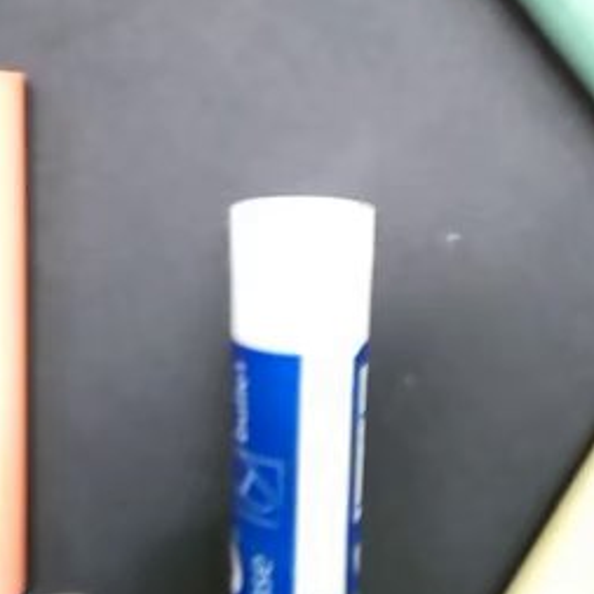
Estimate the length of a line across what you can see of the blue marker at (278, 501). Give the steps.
Physical span: about 1.6 cm
Edge pixels: (233, 501), (360, 501)
Span in pixels = 360 - 233 = 127 px
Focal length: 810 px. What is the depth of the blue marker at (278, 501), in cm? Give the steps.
Depth = focal length * physical span / span in pixels = 810 * 1.6 / 127 = 10.2 cm
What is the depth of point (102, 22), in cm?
11.2
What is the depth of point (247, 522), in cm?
10.6
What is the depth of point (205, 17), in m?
0.11
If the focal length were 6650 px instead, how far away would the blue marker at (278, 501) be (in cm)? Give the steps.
Depth = focal length * physical span / span in pixels = 6650 * 1.6 / 127 = 83.8 cm
